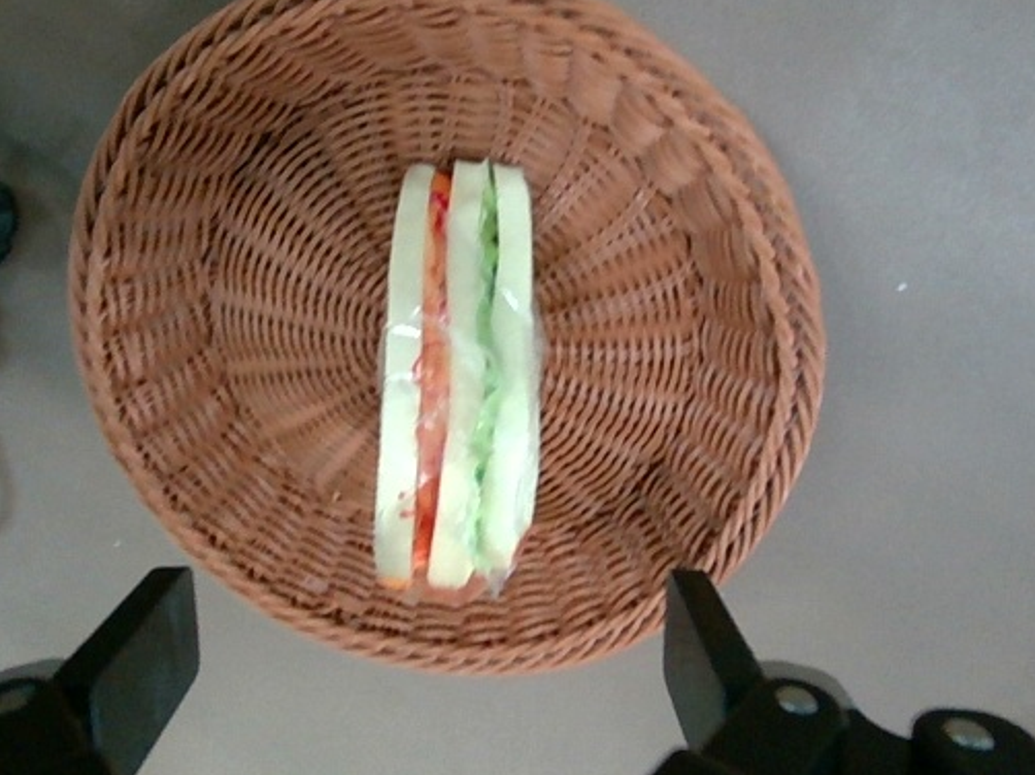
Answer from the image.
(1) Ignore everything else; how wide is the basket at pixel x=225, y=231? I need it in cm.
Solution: 28.5
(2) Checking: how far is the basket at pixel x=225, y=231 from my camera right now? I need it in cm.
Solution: 34.5
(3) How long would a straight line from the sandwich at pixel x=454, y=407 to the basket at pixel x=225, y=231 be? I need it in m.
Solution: 0.149
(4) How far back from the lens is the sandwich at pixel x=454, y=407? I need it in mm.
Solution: 261
